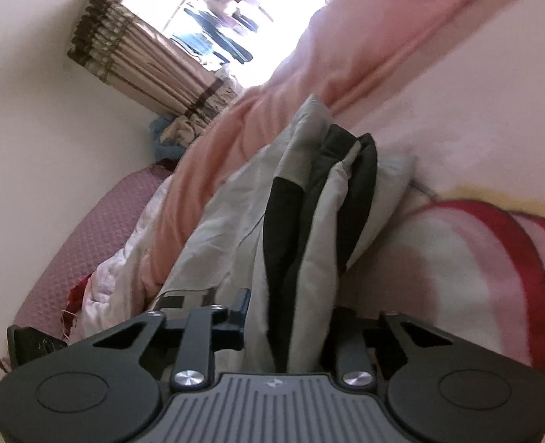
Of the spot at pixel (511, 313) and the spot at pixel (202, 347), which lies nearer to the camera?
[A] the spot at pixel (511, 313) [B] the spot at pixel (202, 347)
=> B
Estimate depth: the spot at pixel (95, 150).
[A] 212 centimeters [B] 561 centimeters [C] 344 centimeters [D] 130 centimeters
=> A
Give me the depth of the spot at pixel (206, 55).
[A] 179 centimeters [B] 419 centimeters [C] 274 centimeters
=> C
